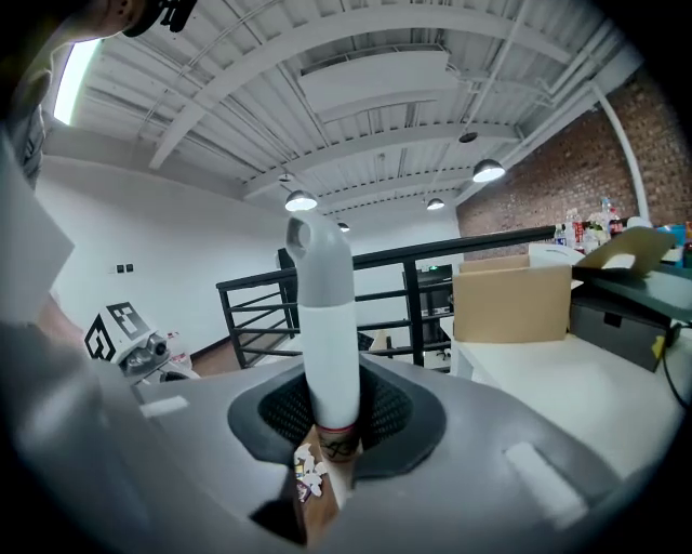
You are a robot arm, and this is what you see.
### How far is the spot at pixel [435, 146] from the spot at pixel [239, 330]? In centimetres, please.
About 430.7 cm

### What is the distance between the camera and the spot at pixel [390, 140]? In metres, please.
About 2.104 m

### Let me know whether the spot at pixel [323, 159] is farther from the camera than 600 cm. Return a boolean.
False

